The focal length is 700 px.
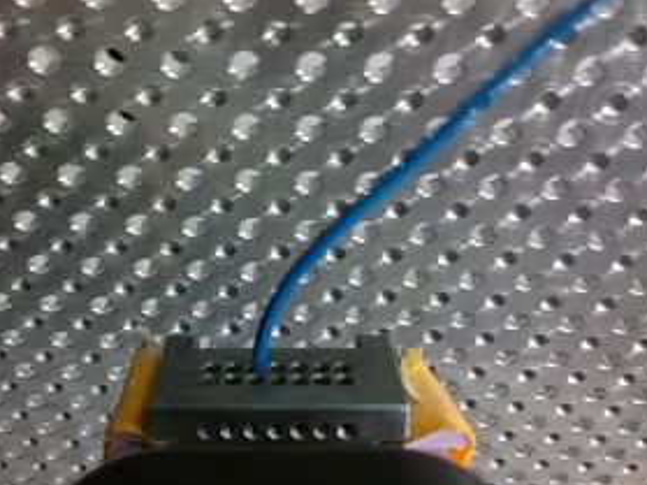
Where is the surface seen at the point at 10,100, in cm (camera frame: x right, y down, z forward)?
(-9.8, -4.4, 21.5)

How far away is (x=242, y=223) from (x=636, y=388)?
17.7 centimetres

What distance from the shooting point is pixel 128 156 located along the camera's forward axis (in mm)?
227

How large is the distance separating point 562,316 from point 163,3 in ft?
0.59

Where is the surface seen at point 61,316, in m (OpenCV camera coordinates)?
(-0.105, 0.030, 0.271)

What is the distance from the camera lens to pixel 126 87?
0.21 m

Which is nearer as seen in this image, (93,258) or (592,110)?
(592,110)

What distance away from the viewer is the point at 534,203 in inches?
9.46

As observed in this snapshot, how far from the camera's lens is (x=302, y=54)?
8.17 inches

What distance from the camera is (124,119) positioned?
0.22m

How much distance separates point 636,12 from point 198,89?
12.5 centimetres

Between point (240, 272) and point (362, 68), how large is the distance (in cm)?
8.9

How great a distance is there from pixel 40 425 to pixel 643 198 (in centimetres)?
26.8

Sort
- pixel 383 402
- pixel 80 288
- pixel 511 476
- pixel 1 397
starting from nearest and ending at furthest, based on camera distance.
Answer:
1. pixel 383 402
2. pixel 80 288
3. pixel 1 397
4. pixel 511 476

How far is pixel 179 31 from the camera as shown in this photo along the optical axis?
20.3cm

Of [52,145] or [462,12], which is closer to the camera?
[462,12]

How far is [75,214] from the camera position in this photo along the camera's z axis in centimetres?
24.1

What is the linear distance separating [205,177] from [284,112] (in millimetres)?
36

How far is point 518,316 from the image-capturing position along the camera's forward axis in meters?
0.27

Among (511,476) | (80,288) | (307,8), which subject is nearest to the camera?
(307,8)

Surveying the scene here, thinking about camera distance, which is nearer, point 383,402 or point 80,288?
point 383,402

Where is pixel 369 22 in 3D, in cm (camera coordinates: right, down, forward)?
(1.3, -6.2, 20.2)

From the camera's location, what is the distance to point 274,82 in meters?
0.21
